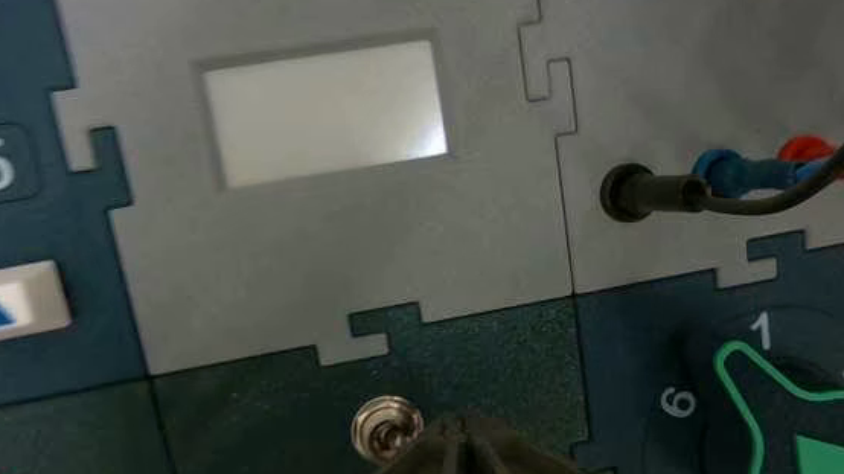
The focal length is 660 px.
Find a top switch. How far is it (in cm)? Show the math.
Pixel: (3, 304)
Endpoints: (0, 270), (13, 337)
Size in the image = √((13 − 0)² + (337 − 270)²) = 68 px
Real size ≈ 1.3 cm
Depth = focal length × real size / size in the image = 660 × 1.3 / 68 = 12.6 cm
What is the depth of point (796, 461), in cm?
15.4
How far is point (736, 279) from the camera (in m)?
0.166
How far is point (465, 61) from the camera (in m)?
0.146
